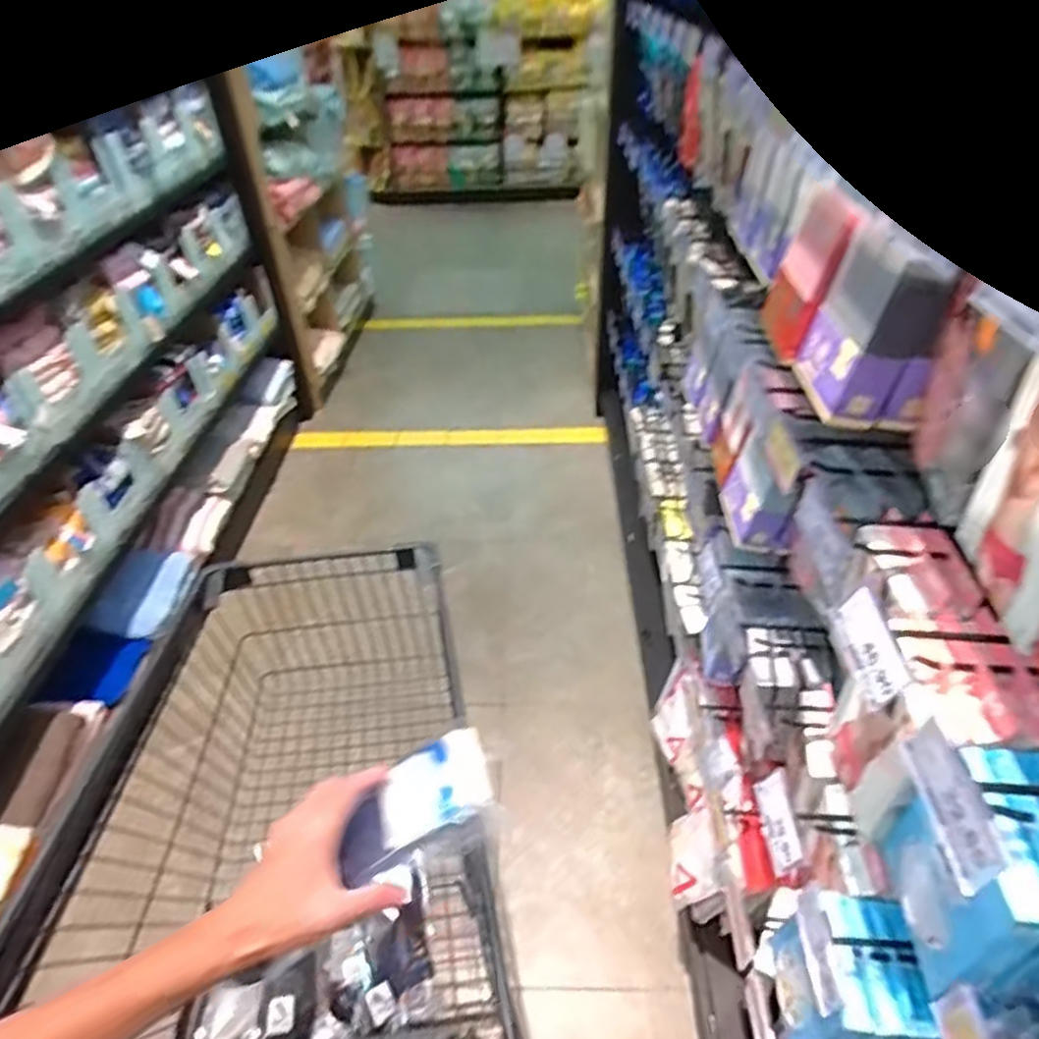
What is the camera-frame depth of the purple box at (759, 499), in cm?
90.4
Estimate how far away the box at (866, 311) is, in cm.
62.2
